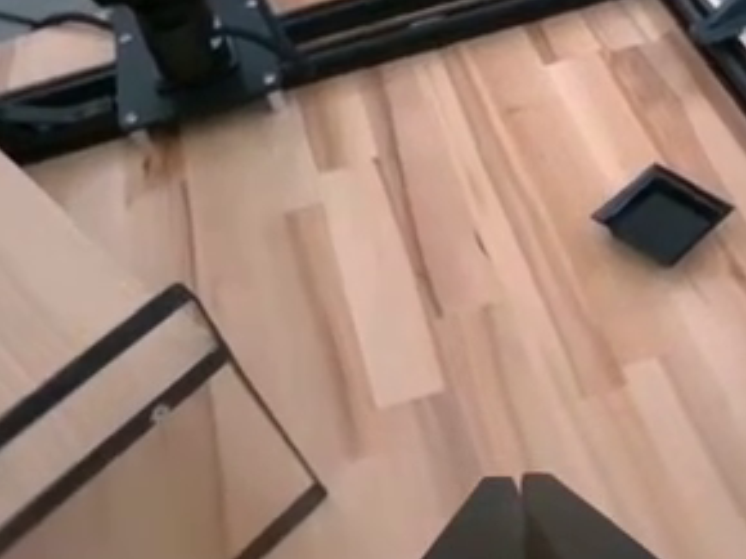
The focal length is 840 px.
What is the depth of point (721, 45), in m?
0.588
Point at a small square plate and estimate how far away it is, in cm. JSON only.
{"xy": [662, 212], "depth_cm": 52.1}
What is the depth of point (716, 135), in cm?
56.2
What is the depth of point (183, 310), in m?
0.301
